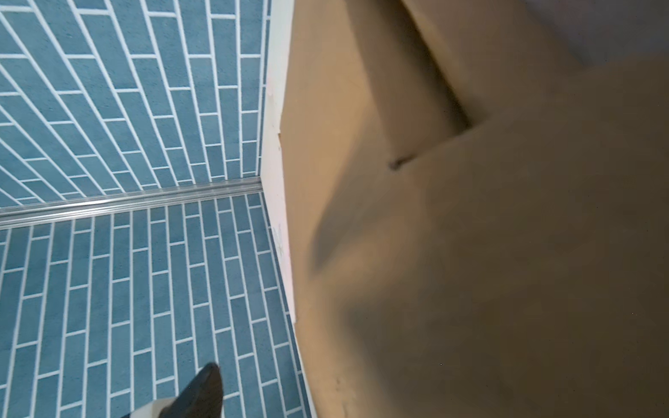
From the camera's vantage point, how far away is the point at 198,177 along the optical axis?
2.409 feet

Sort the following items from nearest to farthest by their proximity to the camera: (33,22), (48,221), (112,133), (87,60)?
(33,22)
(87,60)
(112,133)
(48,221)

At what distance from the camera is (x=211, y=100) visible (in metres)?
0.54

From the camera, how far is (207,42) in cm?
44.7

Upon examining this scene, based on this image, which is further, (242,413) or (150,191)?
(150,191)

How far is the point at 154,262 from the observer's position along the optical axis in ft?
2.19

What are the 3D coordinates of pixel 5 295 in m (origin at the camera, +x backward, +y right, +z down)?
(-0.564, -0.701, 0.171)

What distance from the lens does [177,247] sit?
0.70 m

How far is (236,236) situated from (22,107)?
45.7cm

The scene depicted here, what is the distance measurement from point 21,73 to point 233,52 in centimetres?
30.5

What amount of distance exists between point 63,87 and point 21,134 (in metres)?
0.14

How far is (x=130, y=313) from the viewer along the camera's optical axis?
61.1 centimetres

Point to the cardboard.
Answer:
(520, 253)

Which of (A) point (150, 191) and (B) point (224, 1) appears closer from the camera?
(B) point (224, 1)

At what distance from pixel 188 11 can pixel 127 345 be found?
2.016 feet

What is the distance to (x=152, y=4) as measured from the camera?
377 millimetres

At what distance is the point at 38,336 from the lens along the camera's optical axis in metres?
0.55

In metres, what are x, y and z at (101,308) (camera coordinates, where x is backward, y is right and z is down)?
(-0.600, -0.515, 0.207)
